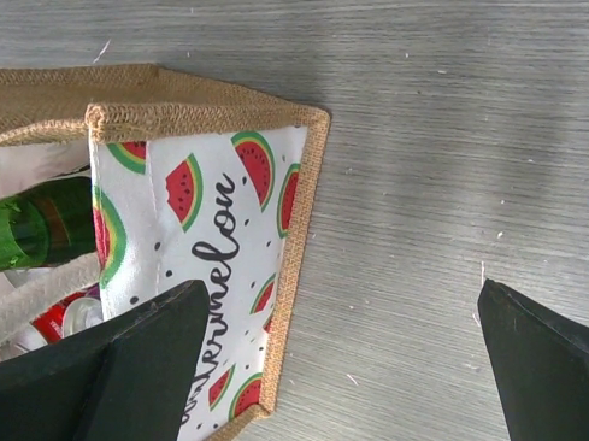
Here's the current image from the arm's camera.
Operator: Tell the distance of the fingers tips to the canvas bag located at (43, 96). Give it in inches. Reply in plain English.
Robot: From the end effector fingertips to the canvas bag located at (43, 96) it is 7.4 in.
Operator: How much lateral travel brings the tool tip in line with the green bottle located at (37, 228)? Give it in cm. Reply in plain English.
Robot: Measured sideways from the fingers, the position of the green bottle located at (37, 228) is 11.8 cm left.
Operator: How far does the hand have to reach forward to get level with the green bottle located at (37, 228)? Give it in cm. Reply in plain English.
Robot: Looking down the gripper's axis, the fingertips are behind the green bottle located at (37, 228) by 3.5 cm.
